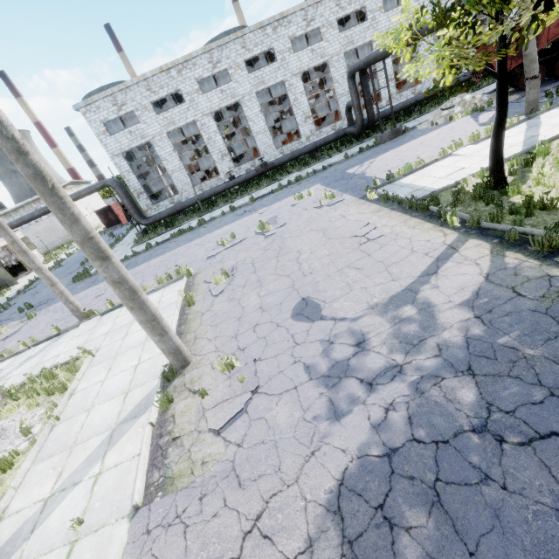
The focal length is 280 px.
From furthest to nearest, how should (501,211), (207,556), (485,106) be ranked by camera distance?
1. (485,106)
2. (501,211)
3. (207,556)

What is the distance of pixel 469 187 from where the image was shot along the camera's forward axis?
30.4 ft

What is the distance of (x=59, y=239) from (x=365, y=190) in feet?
173

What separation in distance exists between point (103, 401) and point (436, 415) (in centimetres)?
744

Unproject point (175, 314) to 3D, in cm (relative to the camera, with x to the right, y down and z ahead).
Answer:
(-345, 115, 932)

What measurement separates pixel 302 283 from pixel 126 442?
554 centimetres

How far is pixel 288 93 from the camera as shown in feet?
86.4

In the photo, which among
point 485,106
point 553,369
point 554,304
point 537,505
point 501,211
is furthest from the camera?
point 485,106

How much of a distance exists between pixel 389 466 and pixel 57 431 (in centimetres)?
759

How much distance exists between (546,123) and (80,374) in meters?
19.5

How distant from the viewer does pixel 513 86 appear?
1816 centimetres

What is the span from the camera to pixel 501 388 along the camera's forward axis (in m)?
3.87

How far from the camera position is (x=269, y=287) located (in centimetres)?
870

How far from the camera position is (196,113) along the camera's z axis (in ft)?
83.8

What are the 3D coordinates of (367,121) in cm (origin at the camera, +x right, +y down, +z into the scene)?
(774, -1390, 2464)

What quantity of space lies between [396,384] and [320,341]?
1.79 meters

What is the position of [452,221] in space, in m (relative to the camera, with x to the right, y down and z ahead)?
(4.72, -1.59, 7.64)

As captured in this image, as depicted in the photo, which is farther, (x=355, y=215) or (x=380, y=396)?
(x=355, y=215)

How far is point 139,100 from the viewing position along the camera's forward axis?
2427 cm

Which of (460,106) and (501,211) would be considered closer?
(501,211)

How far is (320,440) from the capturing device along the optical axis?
420cm

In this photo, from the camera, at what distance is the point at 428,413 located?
13.0 ft

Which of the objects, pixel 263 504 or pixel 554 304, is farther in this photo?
pixel 554 304
